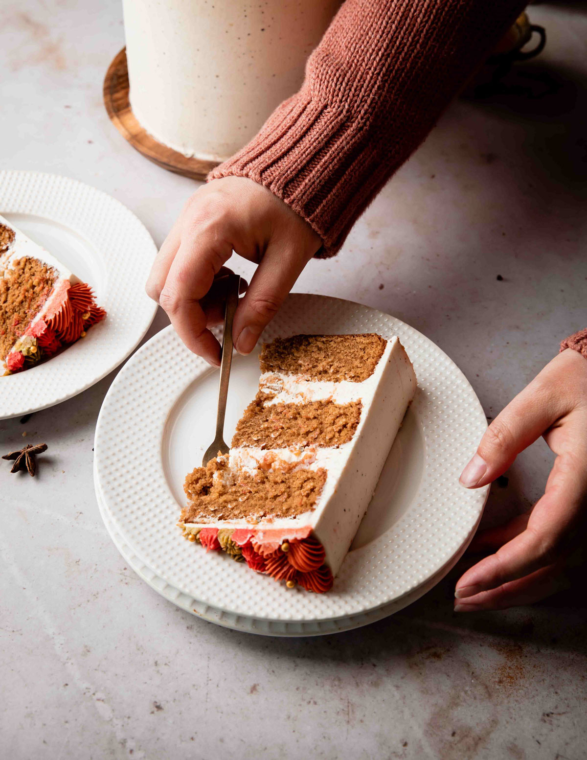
- From the camera, how far is the metal fork near [225, 372]? Use a full sentence.
- The estimated depth of the metal fork near [225, 372] from the camera is 477 mm.
- Find out if the white ceramic plate under cake near [179, 440] is farther than 1000 mm from the camera
Yes or no?
- no
- Tell me which of the ribbed sweater cuff near [301, 166] and the point at [24, 141] is more distant from the lens. Use a full sentence.
- Comparing how far the ribbed sweater cuff near [301, 166] and the point at [24, 141] are from the camera, the farther is the point at [24, 141].
- Tell me the distance between the white ceramic plate under cake near [179, 440] and the metal fork near [225, 372]. Use a full sentence.
- The straight-line distance between the white ceramic plate under cake near [179, 440] and the metal fork near [225, 372] is 44 mm.
- What distance is the slice of cake near [304, 457] from the camera at? Use a full sentence.
- The slice of cake near [304, 457] is at a depth of 446 mm.
- Give me the direct distance from the slice of cake near [304, 457] to the ribbed sweater cuff near [301, 166]. Use a full sentence.
- Measured in 3D, the distance from the slice of cake near [304, 457] to the ribbed sweater cuff near [301, 166] is 156 mm.
- Roughly how far is the point at [30, 483] from the point at [68, 467] in the actual scene? Use a full sentence.
- The point at [30, 483] and the point at [68, 467] sit about 22 mm from each other.
